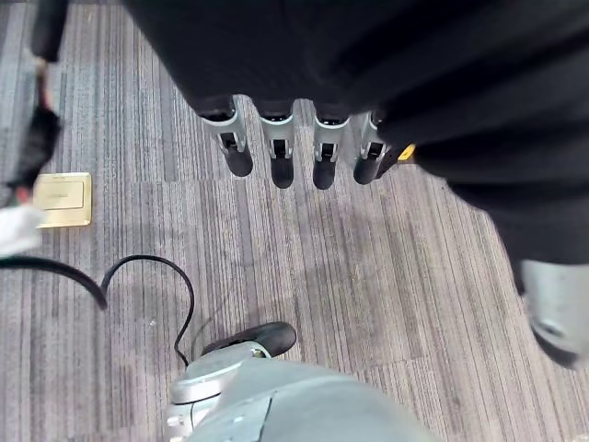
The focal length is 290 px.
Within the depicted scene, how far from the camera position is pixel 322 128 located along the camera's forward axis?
136mm

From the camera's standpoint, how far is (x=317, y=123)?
0.442 ft

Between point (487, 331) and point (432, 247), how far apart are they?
0.812ft

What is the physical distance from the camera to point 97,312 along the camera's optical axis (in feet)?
1.867

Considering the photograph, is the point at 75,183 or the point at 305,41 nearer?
the point at 305,41

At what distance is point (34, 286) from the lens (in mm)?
557

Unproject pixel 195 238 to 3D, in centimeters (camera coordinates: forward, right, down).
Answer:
(63.7, -23.6, 0.1)

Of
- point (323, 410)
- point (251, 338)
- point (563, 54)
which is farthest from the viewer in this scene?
point (251, 338)

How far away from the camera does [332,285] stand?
2.202 feet

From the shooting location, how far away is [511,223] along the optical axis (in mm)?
88

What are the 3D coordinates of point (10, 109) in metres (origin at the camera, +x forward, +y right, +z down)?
(0.613, -0.633, -0.280)

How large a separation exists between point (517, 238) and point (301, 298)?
0.581 meters

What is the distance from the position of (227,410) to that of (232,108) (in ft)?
0.592

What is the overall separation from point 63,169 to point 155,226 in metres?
0.229

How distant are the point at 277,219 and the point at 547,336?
0.599m

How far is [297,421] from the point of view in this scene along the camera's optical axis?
0.484ft

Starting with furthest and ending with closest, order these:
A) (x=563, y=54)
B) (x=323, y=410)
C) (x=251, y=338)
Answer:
1. (x=251, y=338)
2. (x=323, y=410)
3. (x=563, y=54)

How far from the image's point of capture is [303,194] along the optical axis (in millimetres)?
708

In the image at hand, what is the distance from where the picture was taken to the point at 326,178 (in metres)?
0.193

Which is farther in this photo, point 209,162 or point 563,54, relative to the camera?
point 209,162

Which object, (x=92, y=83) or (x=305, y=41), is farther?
(x=92, y=83)

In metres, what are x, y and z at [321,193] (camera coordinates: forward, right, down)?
(0.717, 0.050, -0.110)

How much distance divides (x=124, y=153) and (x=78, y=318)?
1.182ft
